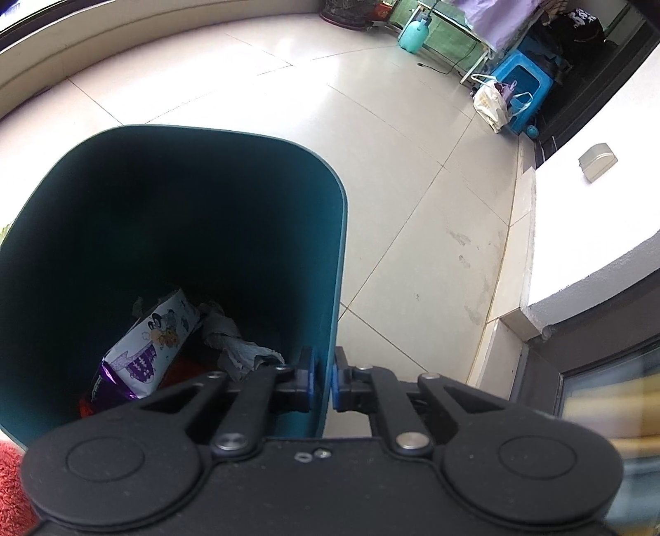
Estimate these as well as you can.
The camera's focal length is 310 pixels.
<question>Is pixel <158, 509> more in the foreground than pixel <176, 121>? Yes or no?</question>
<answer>yes</answer>
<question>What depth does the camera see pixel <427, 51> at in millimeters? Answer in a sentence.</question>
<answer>The camera is 1262 mm from pixel <427, 51>.</answer>
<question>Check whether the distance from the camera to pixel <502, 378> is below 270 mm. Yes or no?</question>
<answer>no</answer>
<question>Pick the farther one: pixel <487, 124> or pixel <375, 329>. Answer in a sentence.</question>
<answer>My answer is pixel <487, 124>.</answer>
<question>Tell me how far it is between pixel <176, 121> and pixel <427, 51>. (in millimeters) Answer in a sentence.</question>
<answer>I get 1475 mm.</answer>
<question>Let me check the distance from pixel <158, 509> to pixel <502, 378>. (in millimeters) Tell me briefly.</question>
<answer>568 mm or so.</answer>
